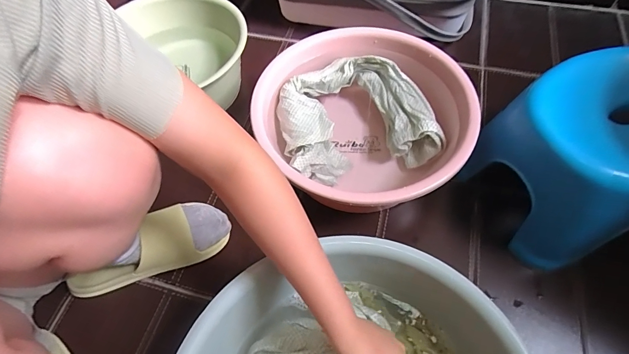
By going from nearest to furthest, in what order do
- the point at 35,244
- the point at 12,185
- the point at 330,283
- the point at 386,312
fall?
the point at 12,185 < the point at 35,244 < the point at 330,283 < the point at 386,312

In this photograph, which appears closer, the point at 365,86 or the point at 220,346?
the point at 220,346

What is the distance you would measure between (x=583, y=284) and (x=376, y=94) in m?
0.508

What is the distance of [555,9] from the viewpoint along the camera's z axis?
0.853 meters

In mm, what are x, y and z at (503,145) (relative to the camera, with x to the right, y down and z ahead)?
(274, -46, 507)

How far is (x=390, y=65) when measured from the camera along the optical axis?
0.608 meters

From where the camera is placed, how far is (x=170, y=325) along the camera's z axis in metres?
0.677

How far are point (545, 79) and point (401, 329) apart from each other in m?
0.394

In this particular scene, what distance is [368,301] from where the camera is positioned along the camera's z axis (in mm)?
485

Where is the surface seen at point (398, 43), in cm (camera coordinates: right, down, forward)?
(15.0, -23.7, 61.8)

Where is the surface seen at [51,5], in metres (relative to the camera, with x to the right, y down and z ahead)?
(-0.136, -0.089, 0.180)

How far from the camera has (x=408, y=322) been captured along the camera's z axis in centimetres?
46.6

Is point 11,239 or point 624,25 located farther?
point 624,25

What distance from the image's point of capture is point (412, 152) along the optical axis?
0.569 meters

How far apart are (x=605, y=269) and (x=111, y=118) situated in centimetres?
75.5

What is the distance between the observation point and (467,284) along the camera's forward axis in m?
0.395

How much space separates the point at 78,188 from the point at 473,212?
62.0cm

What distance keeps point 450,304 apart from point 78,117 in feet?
1.644

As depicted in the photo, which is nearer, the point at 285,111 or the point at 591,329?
the point at 285,111

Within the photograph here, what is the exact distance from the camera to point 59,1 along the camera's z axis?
0.602 ft

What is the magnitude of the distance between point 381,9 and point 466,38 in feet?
0.791

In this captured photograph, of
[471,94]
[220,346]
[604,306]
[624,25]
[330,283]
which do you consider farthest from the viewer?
[624,25]

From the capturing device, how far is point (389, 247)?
42.8 centimetres
